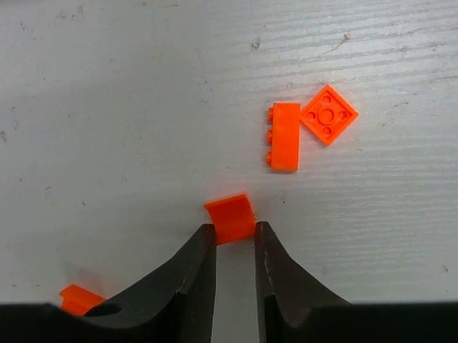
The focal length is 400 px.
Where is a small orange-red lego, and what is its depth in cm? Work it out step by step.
Pixel: (283, 138)
Endpoints: (282, 170), (284, 103)
Size in pixels = sqrt((284 - 282)^2 + (170 - 103)^2) = 67 px
Actual size ≈ 2.4 cm
Distance = focal length * actual size / size in pixels = 400 * 2.4 / 67 = 14.3 cm
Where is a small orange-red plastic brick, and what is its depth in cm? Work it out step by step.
Pixel: (328, 115)
Endpoints: (311, 131), (343, 99)
Size in pixels = sqrt((343 - 311)^2 + (131 - 99)^2) = 45 px
Actual size ≈ 1.6 cm
Distance = focal length * actual size / size in pixels = 400 * 1.6 / 45 = 14.2 cm
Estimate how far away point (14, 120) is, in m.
0.156
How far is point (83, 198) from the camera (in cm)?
15.6
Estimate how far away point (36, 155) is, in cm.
15.6
